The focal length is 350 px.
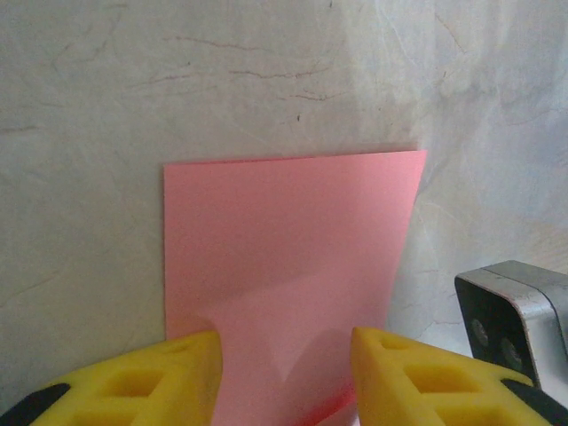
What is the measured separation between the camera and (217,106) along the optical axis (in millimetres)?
73

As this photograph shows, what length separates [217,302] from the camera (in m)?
0.09

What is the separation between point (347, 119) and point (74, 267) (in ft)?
0.25

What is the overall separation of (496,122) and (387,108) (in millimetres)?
92

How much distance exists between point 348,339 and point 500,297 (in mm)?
56

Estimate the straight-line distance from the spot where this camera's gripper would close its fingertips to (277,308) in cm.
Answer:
1.3

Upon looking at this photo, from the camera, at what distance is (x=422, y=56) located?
113mm

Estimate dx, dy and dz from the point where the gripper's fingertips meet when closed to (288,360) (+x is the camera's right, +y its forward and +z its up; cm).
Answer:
(0.3, 2.3, -1.4)

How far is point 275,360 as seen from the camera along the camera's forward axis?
11.2cm

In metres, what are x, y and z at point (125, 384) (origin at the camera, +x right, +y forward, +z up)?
(-0.031, 0.070, -0.035)

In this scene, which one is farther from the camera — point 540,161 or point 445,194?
point 540,161

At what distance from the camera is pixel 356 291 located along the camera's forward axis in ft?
0.43

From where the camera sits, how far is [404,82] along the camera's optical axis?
11.1cm

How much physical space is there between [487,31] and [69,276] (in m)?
0.16

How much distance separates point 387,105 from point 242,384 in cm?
9.7

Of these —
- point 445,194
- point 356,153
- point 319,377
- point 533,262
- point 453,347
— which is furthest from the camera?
point 533,262

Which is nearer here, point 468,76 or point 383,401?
point 383,401

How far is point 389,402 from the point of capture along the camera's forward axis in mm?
61

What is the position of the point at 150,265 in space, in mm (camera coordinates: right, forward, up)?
(-28, 74, -11)

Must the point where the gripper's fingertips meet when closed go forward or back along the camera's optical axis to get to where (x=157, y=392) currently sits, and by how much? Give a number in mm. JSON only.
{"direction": "back", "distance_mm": 32}

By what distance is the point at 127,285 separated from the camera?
7.2 cm

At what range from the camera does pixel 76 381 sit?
6.4cm

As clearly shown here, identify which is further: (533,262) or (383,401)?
(533,262)

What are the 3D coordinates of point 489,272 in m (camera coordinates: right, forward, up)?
(0.079, 0.130, -0.022)

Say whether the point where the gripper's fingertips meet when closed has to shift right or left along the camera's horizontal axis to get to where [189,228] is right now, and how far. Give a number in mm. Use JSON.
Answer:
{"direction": "left", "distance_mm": 21}

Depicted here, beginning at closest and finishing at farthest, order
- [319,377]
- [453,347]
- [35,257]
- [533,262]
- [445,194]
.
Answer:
[35,257] → [319,377] → [445,194] → [453,347] → [533,262]
